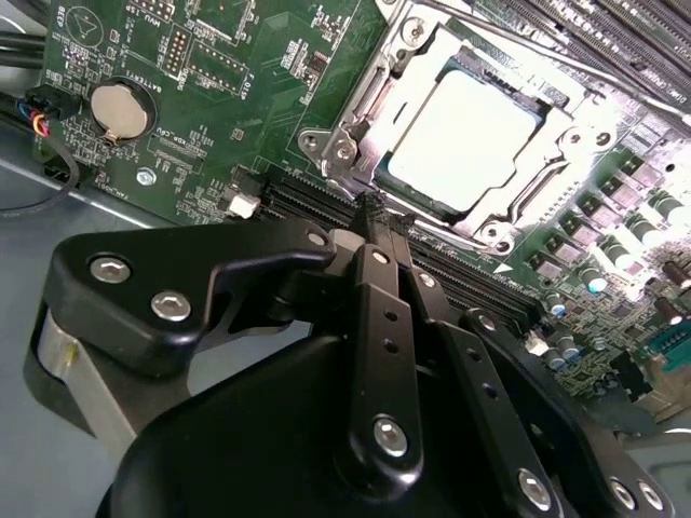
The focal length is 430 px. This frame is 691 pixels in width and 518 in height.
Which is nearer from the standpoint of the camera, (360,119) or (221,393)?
(221,393)

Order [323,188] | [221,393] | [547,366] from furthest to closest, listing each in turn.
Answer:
[547,366], [323,188], [221,393]

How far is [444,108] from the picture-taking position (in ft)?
0.48

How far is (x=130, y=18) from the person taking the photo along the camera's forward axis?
142 mm

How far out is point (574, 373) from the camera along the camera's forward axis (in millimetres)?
233

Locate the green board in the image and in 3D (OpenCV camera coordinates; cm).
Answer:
(193, 66), at (-5.3, -6.7, 15.0)

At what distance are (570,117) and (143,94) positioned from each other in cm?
15.3

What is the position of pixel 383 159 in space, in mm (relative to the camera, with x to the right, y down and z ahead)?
(15, -37, 161)

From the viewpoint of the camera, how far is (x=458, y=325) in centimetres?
11.5

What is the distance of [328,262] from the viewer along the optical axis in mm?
112

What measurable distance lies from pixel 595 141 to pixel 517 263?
59mm

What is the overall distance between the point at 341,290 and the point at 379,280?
11mm

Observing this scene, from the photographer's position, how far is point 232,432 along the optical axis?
61 millimetres

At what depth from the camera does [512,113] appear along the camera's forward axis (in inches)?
5.79

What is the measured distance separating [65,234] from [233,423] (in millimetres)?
134

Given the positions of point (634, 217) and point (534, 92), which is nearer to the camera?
point (534, 92)

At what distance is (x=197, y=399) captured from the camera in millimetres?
64

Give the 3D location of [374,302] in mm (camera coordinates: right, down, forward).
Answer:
(7, 10, 94)
